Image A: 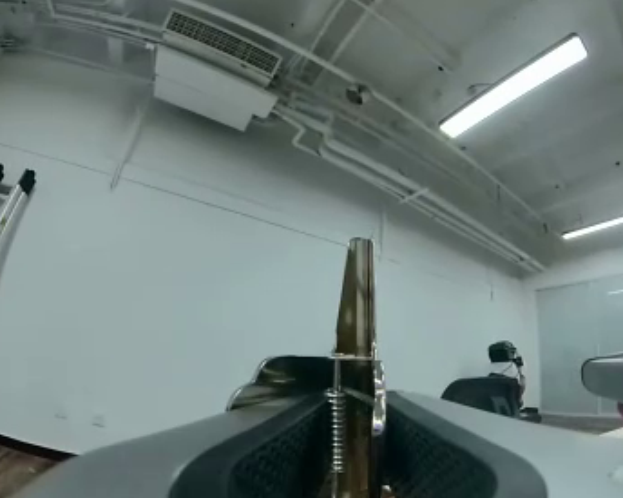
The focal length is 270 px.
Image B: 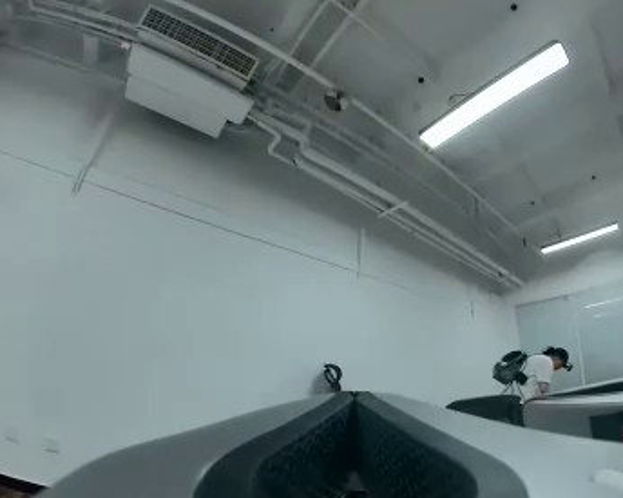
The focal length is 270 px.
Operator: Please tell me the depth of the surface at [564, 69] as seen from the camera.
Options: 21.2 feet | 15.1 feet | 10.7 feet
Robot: 10.7 feet
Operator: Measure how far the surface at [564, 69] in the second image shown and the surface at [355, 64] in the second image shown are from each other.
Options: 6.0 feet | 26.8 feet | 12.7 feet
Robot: 12.7 feet
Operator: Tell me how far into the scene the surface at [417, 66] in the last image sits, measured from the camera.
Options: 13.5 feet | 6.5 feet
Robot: 13.5 feet
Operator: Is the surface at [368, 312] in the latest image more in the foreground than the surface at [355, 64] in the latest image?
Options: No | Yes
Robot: No
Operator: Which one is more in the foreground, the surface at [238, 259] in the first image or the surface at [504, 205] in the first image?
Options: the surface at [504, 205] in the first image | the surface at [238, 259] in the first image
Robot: the surface at [238, 259] in the first image
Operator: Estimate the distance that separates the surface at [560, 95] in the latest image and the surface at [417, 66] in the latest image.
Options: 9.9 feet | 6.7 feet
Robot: 9.9 feet
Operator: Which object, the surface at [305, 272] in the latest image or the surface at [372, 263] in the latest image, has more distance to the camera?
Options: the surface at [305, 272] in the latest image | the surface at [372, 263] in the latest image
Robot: the surface at [372, 263] in the latest image
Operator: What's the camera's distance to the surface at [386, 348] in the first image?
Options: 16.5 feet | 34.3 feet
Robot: 16.5 feet
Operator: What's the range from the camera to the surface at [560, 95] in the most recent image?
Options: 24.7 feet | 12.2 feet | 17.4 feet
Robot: 12.2 feet
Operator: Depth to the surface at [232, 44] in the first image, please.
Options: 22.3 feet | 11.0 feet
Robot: 11.0 feet
